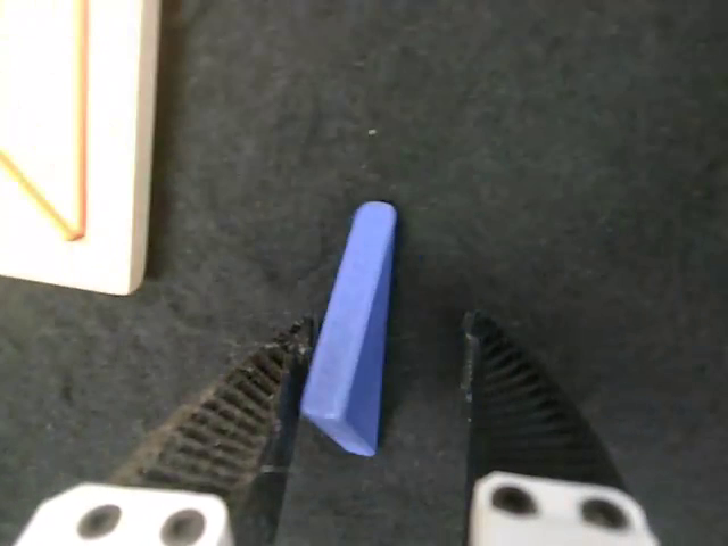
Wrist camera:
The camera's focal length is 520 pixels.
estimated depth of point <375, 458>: 13 cm.
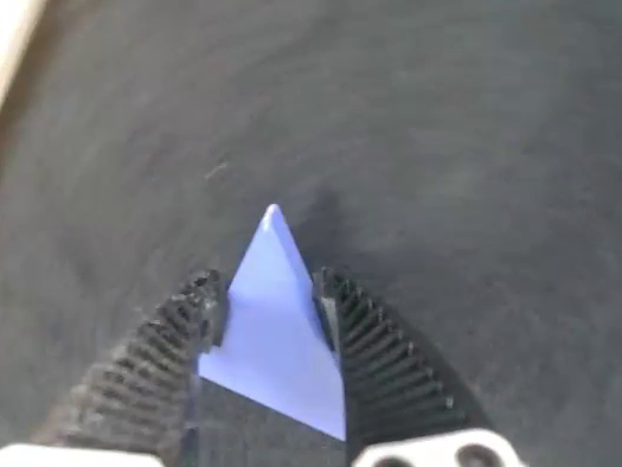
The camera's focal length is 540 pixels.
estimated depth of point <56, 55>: 11 cm.
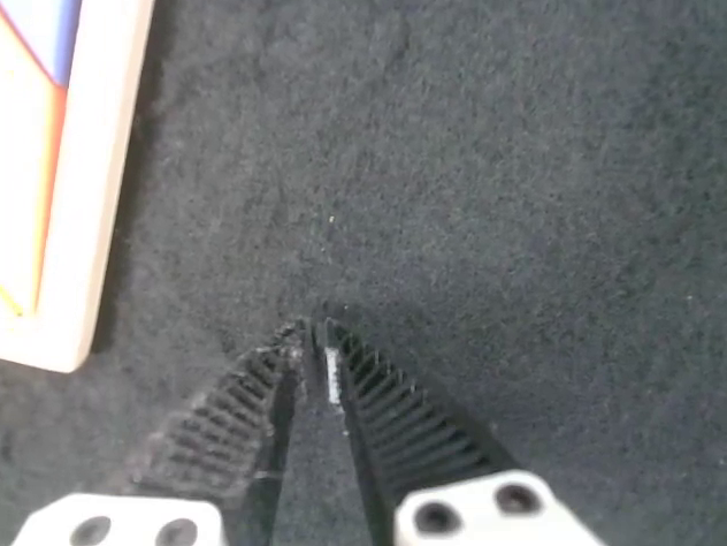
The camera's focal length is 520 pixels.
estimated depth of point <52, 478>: 13 cm.
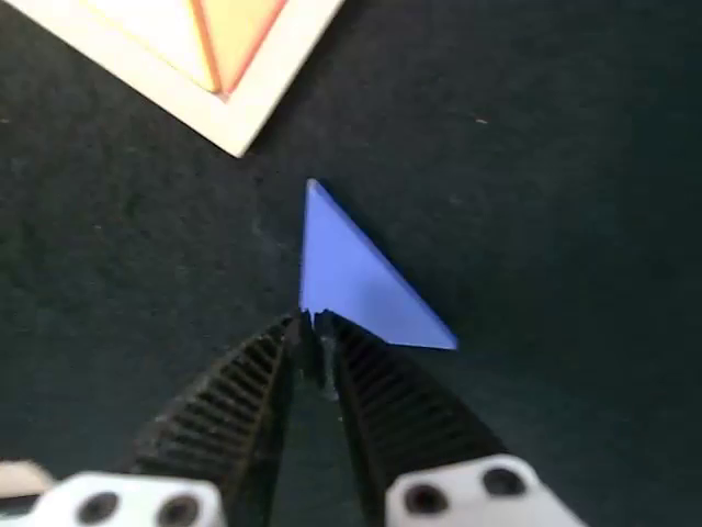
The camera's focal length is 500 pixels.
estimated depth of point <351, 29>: 12 cm.
